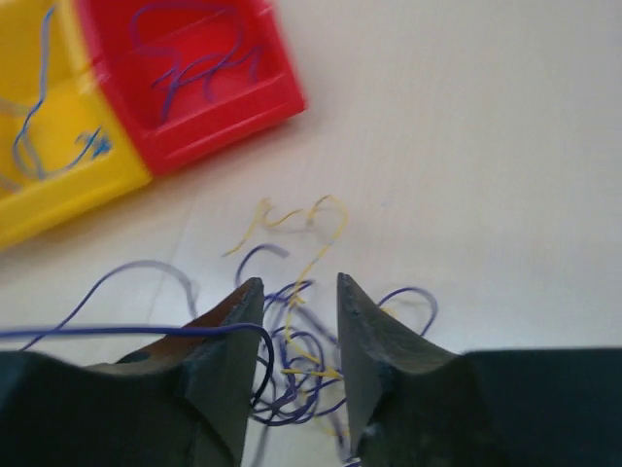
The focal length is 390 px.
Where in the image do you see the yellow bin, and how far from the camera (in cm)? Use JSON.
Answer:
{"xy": [67, 190], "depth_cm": 24.2}

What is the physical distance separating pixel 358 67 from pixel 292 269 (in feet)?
0.579

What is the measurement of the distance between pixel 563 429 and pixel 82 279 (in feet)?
0.985

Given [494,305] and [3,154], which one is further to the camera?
[3,154]

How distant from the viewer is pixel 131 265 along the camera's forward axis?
26.7 centimetres

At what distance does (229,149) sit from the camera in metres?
0.294

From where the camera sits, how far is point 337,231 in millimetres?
256

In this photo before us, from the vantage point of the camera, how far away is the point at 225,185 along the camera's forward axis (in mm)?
282

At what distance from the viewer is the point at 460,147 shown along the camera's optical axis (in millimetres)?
268

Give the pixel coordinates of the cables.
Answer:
(287,374)

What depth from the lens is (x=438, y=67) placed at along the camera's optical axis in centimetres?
29.9

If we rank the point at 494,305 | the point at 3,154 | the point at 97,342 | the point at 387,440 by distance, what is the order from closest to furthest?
the point at 387,440, the point at 494,305, the point at 97,342, the point at 3,154

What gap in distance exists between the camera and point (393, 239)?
0.248 meters

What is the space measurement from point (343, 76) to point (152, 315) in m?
0.230

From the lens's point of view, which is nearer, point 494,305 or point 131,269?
point 494,305

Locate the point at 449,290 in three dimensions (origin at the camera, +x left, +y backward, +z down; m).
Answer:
(-0.082, -0.231, 0.033)

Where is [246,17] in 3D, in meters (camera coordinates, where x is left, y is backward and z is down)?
(0.052, -0.297, -0.171)

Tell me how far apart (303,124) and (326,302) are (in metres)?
0.139

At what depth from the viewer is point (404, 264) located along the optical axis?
0.241 metres
